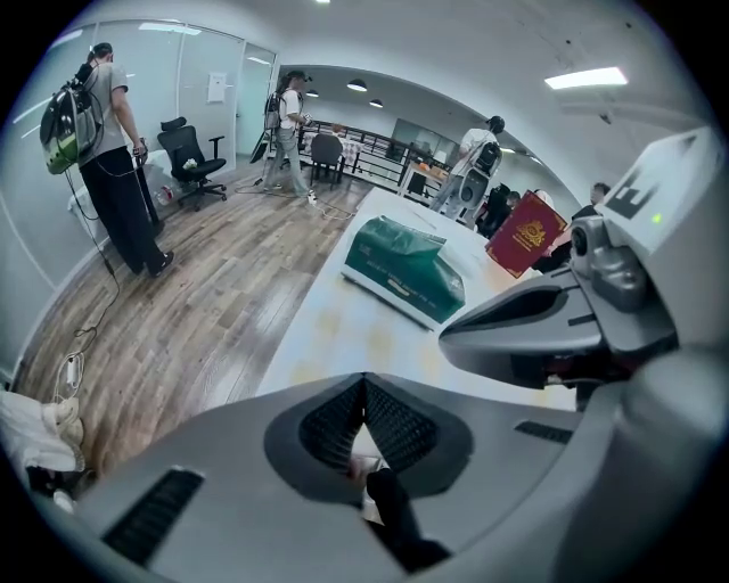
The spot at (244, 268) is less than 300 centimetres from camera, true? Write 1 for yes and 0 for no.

1

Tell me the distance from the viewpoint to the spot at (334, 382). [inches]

Roughly 3.7 inches from the viewpoint.

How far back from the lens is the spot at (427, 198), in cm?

About 320.8 centimetres from the camera.

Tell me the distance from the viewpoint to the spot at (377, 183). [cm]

Approximately 324.4 centimetres.

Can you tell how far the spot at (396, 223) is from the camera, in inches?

It's about 8.1 inches away.

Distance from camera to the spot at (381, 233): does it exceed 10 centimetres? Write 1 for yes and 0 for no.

1

